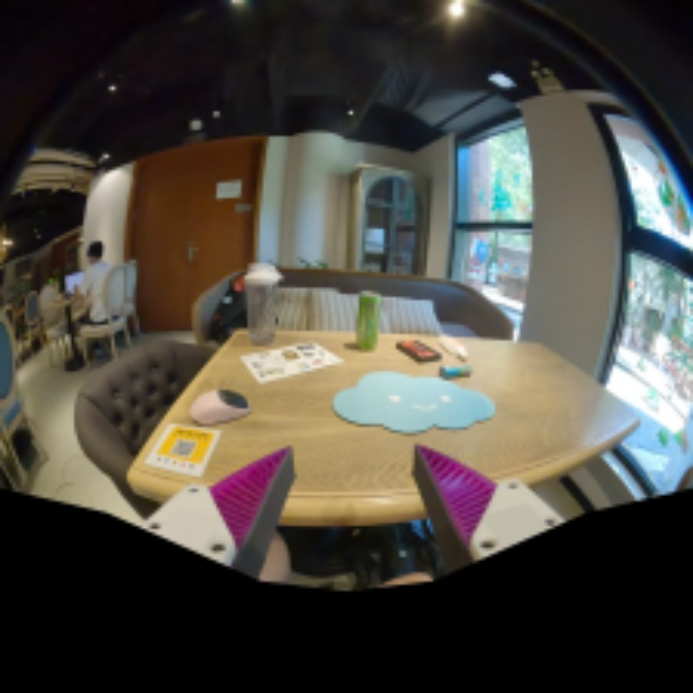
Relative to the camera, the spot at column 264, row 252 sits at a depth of 292 centimeters.
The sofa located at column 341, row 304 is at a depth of 154 centimeters.
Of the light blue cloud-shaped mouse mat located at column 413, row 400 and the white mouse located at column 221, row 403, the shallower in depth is the white mouse.
